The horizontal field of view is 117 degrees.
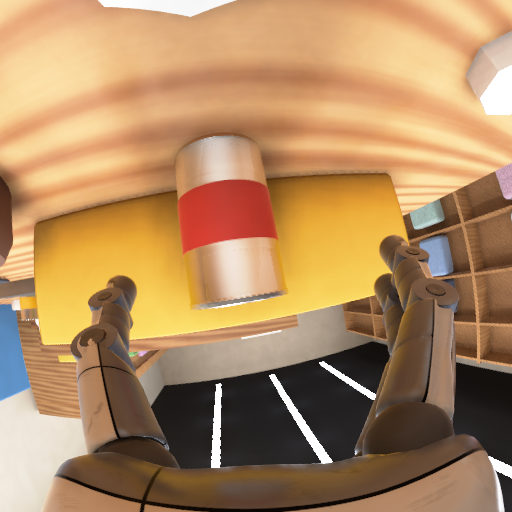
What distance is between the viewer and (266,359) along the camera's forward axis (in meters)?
6.177

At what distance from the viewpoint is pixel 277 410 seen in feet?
12.439

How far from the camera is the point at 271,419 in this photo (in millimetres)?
3500

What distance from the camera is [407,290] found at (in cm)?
7.8

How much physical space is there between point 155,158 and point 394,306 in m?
0.164

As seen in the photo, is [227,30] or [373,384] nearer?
[227,30]

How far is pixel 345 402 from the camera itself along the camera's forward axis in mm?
3538

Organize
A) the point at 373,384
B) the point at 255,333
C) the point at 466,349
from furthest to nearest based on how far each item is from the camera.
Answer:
the point at 373,384, the point at 466,349, the point at 255,333

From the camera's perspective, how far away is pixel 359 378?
4344mm

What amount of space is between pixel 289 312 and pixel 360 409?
4.107 metres

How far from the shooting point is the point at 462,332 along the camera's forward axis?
2.542 metres

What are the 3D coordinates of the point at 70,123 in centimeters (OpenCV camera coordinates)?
(-9.5, -6.8, 9.1)

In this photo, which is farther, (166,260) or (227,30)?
(166,260)

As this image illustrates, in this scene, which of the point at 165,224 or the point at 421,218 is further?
the point at 421,218

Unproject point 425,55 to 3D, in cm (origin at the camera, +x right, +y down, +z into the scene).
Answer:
(8.5, -10.0, 7.7)

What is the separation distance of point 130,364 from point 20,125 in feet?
0.421

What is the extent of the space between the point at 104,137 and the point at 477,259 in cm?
338.4

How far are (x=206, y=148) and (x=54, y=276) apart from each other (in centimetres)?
17.7

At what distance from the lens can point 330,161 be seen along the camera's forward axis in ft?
0.653

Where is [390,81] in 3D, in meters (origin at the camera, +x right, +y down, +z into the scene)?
(0.074, -0.095, 0.100)

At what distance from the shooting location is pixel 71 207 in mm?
181

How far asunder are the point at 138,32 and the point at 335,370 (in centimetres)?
594.4

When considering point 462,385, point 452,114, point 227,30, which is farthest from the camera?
point 462,385
